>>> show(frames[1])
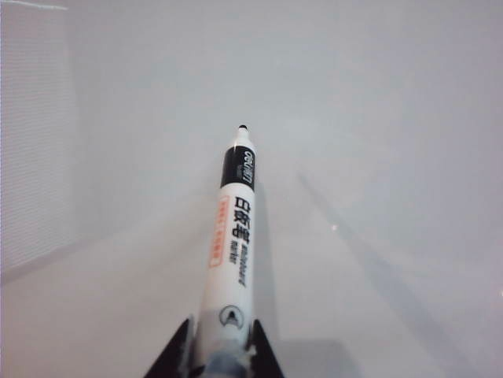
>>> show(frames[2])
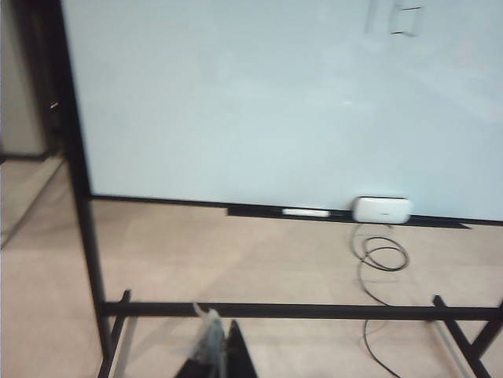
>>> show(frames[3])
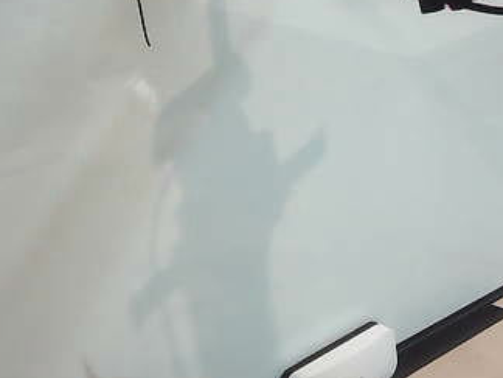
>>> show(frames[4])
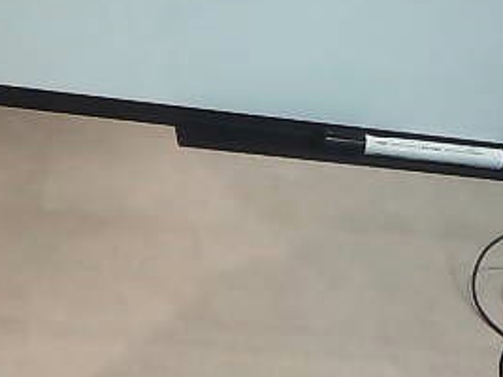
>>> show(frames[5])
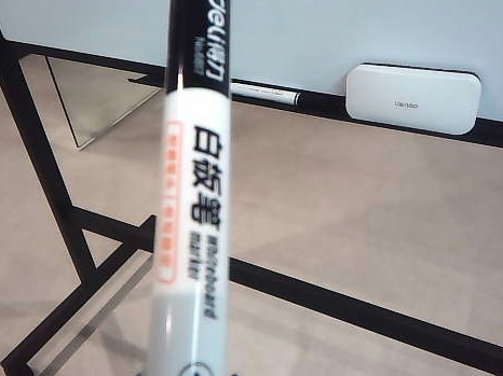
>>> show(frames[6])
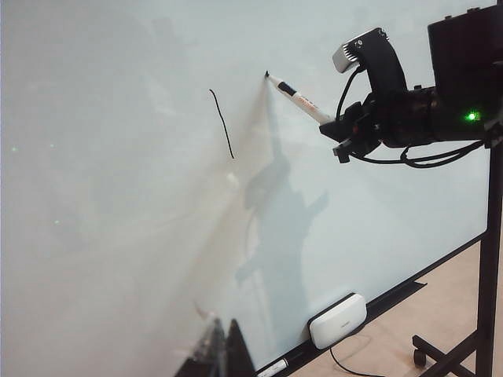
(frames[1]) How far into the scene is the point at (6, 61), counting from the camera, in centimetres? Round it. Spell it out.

Twenty-eight centimetres.

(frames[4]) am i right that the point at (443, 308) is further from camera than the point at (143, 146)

Nope.

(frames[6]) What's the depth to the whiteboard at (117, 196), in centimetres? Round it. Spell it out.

Forty-seven centimetres.

